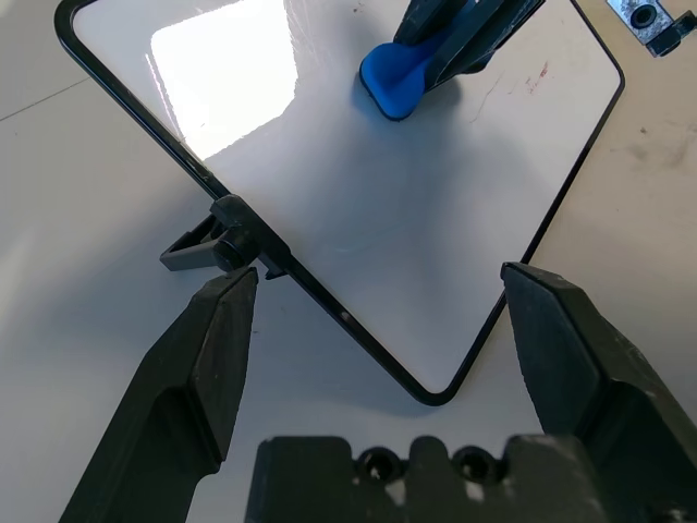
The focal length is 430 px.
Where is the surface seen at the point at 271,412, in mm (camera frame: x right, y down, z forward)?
(-18, 34, 100)

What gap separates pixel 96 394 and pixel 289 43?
0.090m

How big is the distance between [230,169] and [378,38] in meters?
0.052

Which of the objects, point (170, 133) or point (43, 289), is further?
point (43, 289)

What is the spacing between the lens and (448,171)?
0.332 ft

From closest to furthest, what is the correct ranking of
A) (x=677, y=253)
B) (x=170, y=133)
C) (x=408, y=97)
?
(x=170, y=133), (x=408, y=97), (x=677, y=253)

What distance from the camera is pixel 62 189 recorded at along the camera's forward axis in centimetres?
12.1

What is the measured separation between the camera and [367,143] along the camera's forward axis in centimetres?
9.0

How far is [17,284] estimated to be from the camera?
0.109 metres

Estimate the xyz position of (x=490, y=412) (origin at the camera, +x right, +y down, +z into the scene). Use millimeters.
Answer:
(37, 38, 111)

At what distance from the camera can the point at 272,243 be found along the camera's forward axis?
0.069m

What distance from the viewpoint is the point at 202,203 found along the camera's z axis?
0.127 m

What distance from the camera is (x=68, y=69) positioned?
5.52 inches

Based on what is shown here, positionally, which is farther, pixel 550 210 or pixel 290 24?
pixel 550 210

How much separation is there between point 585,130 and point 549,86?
20 millimetres

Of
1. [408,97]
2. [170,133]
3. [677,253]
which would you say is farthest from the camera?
[677,253]

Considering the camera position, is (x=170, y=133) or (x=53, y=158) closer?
(x=170, y=133)

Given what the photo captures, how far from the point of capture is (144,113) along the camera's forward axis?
0.065 meters

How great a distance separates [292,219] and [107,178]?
0.260ft

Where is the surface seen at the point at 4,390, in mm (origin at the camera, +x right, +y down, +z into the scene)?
(-80, 29, 99)

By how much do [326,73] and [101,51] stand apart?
41 millimetres

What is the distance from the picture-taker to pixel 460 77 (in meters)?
0.110

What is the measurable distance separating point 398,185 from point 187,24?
0.161 ft
